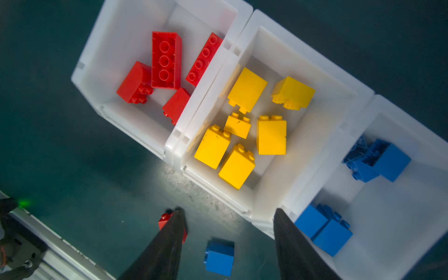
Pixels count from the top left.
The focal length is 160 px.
**Going from the top of the image toward the bottom, which do you get to later: the yellow brick at (238, 165) or the blue plastic brick at (218, 260)?
(A) the blue plastic brick (B) the yellow brick**
(A) the blue plastic brick

**Which horizontal direction in the image must a gripper holding the red plastic brick at (167, 41) go to deliver it to the yellow brick at (238, 165), left or right?
(A) left (B) right**
(B) right

**Plotting raw top-origin pixel (x, y) centers on a standard y-up chart, which point sits nearer the chart's bottom, the yellow brick at (238, 165) or the blue plastic brick at (218, 260)?
(A) the yellow brick (B) the blue plastic brick**
(A) the yellow brick

